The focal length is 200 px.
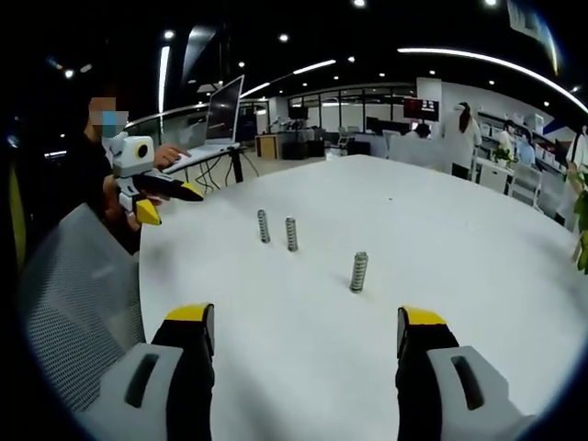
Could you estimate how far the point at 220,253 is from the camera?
12.49 inches

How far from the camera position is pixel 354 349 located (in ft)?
0.527

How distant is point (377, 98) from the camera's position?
477.1 centimetres

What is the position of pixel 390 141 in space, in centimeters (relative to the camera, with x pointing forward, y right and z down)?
(109.5, 57.9, -54.0)

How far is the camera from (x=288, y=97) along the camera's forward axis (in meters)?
5.546

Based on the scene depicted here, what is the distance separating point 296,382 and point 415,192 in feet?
1.943

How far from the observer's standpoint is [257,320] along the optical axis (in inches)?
7.87

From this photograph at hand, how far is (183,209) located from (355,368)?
0.584m

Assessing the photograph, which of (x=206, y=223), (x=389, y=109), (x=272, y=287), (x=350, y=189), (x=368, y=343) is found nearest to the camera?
(x=368, y=343)

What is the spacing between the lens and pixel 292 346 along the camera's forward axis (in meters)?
0.169

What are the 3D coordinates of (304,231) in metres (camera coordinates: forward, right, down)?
(0.366, 0.005, 0.014)

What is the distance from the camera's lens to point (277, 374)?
0.142 meters

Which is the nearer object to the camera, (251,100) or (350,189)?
(350,189)

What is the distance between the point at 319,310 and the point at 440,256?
227 mm

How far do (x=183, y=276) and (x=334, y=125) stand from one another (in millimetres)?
6546

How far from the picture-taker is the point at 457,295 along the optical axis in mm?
193

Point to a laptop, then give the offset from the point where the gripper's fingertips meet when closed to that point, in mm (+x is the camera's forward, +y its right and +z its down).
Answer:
(220,115), offset (479, -309, -474)

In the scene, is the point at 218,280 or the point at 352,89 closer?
the point at 218,280
